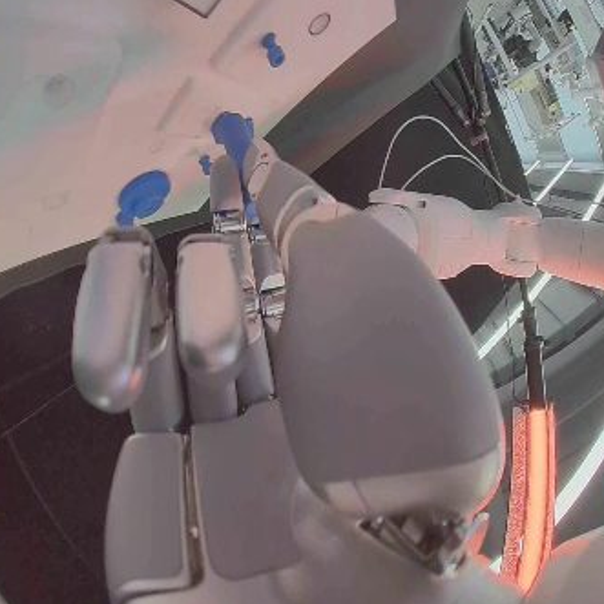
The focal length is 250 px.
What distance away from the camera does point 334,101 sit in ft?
1.076

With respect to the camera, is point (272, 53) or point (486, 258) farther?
point (486, 258)

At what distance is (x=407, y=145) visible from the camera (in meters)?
0.584

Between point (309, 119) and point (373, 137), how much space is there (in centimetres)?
34.7

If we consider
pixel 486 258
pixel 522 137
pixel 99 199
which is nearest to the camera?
pixel 99 199

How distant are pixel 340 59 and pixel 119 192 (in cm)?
27.4

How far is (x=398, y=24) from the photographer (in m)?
0.206

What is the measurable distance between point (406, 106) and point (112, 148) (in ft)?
2.247

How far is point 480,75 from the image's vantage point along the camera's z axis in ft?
1.372

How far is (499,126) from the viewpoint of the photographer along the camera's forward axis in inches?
35.66

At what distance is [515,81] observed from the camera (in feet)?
5.502

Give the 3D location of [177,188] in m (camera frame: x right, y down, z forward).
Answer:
(-0.166, -0.113, 0.288)

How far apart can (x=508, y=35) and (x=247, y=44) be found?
4043 mm

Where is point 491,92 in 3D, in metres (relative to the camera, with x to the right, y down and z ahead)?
(1.025, -0.859, 0.864)

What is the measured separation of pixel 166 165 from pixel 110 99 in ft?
0.379

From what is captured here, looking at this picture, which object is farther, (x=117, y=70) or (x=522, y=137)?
(x=522, y=137)

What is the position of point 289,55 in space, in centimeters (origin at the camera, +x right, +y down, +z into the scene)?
(-1.4, -17.6, 17.5)

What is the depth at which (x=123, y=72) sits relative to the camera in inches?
3.98

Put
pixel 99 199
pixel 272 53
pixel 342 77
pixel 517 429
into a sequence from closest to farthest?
pixel 272 53 → pixel 99 199 → pixel 342 77 → pixel 517 429

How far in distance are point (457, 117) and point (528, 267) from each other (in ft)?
1.351

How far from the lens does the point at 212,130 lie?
0.210m

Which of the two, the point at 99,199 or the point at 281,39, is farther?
the point at 99,199

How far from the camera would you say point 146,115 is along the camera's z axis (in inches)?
5.86
